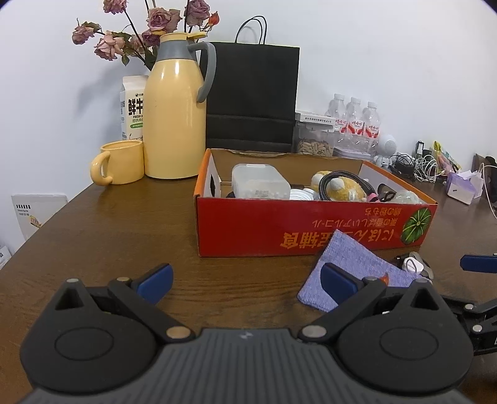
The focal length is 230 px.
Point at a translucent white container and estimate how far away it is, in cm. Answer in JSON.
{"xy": [252, 181], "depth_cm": 28.3}
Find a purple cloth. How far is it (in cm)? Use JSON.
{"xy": [344, 251], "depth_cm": 23.0}
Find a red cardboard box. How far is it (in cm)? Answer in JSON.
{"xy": [232, 226], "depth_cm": 22.7}
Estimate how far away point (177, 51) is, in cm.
37.2
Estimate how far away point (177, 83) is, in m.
0.386
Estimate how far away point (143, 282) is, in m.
0.100
